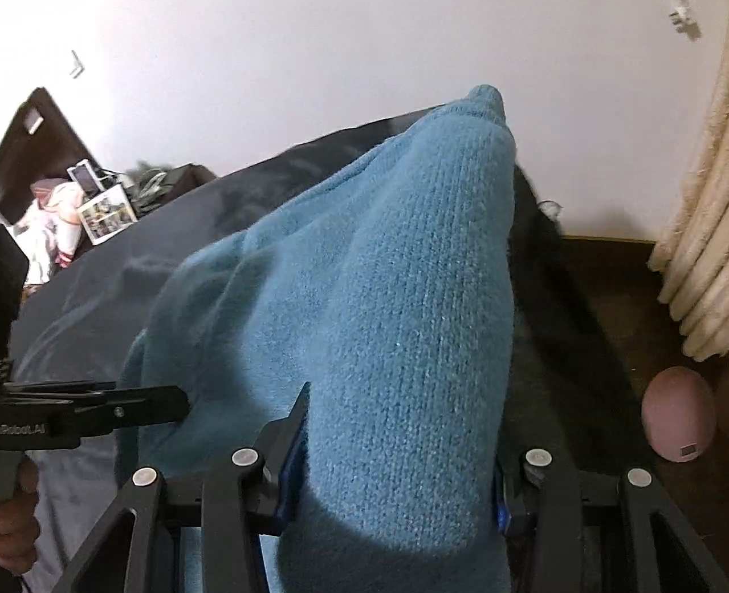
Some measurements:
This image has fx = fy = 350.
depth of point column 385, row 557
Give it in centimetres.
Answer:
About 6.1 cm.
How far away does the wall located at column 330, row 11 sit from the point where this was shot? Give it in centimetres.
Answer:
Around 53.3 cm.
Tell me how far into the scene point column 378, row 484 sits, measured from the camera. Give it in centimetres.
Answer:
The camera is 6.5 cm from point column 378, row 484.
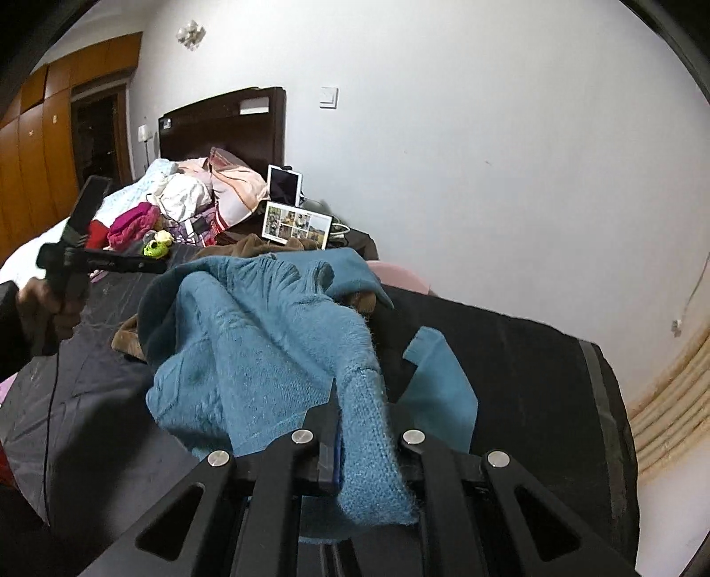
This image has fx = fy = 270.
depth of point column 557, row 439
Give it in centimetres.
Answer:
About 27.2 cm.
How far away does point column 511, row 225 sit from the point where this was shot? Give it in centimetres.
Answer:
Around 74.8 cm.
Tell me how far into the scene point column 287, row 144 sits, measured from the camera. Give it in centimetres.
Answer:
The camera is 98.8 cm from point column 287, row 144.
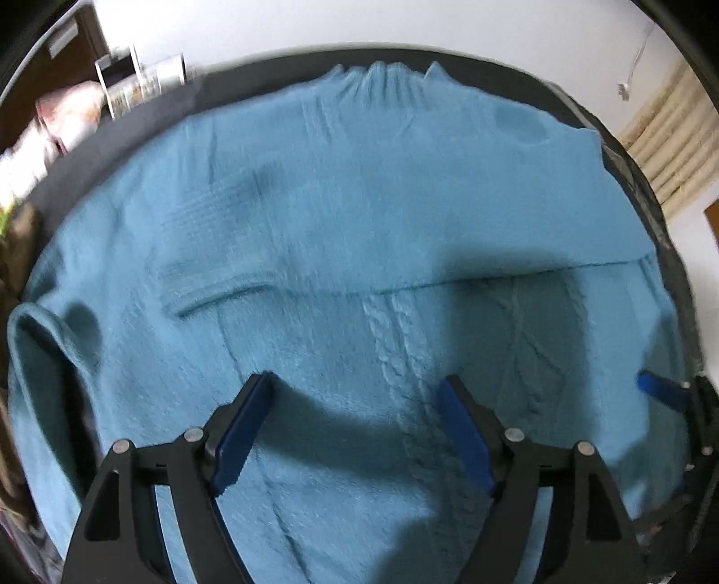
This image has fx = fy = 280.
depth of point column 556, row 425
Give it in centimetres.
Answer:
About 10.3 cm.
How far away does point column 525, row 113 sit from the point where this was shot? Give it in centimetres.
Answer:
Around 16.4 cm.
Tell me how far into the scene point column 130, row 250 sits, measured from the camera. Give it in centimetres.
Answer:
The camera is 11.7 cm from point column 130, row 250.
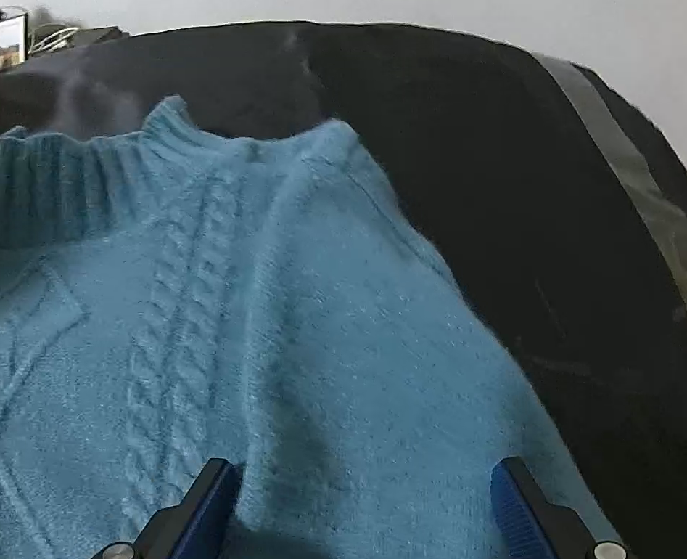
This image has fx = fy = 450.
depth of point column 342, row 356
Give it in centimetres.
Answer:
About 12.2 cm.
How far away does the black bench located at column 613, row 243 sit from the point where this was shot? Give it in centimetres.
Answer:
Around 20.8 cm.
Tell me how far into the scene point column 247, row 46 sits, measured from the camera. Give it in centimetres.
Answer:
The camera is 29.6 cm from point column 247, row 46.
